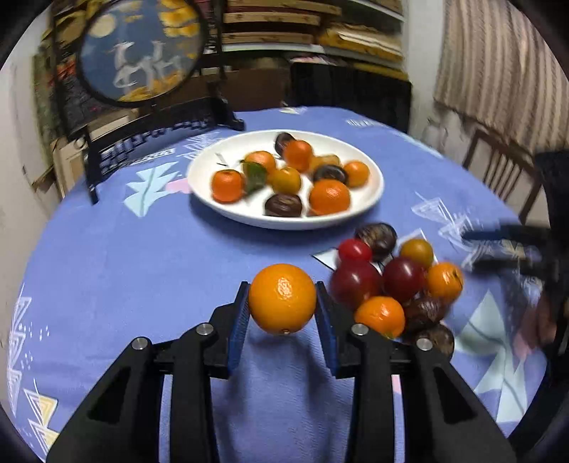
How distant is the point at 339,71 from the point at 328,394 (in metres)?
1.443

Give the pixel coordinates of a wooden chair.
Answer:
[498,171]

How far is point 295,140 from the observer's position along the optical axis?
29.2cm

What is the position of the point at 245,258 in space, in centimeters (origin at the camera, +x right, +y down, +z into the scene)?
(-3.3, 2.2, 20.0)

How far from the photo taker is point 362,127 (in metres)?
0.514

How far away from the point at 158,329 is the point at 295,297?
12.3 centimetres

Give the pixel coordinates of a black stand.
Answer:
(142, 53)

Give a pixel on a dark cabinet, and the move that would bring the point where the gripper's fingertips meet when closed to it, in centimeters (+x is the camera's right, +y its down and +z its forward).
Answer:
(349, 93), offset (42.4, -91.9, 98.4)

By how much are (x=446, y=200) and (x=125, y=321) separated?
17.79 inches

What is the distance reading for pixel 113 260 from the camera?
0.627 feet

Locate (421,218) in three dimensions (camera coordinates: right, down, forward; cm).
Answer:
(18.6, -2.1, 24.7)

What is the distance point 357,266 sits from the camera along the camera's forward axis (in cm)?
15.0

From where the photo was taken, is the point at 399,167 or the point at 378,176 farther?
the point at 399,167

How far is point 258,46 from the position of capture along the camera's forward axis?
2.923ft

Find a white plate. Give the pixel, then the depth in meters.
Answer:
(377, 189), 0.237 meters

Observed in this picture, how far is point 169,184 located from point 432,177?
1.513 ft

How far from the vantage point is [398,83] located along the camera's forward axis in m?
1.122

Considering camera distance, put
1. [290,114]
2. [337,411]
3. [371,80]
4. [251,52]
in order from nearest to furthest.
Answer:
1. [337,411]
2. [290,114]
3. [251,52]
4. [371,80]

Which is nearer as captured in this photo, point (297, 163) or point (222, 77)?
point (297, 163)

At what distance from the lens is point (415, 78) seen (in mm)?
1133

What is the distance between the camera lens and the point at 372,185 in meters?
0.260
